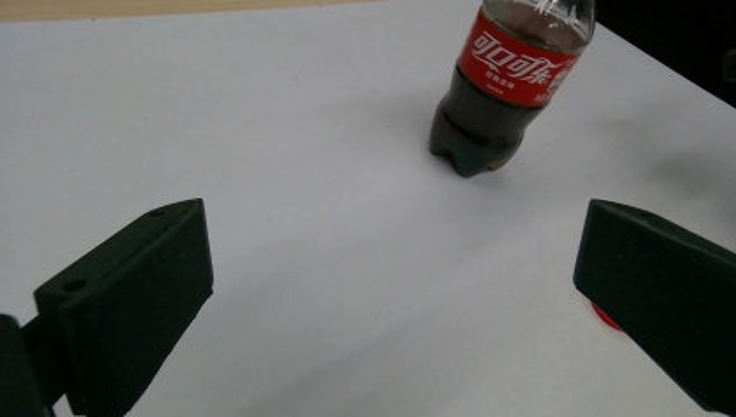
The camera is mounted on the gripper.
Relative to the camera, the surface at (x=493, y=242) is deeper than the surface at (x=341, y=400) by 7 centimeters.
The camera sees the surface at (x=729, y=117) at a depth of 43 centimeters.
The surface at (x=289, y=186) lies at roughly 22 centimeters from the camera.
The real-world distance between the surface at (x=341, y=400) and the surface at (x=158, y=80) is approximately 23 centimeters.
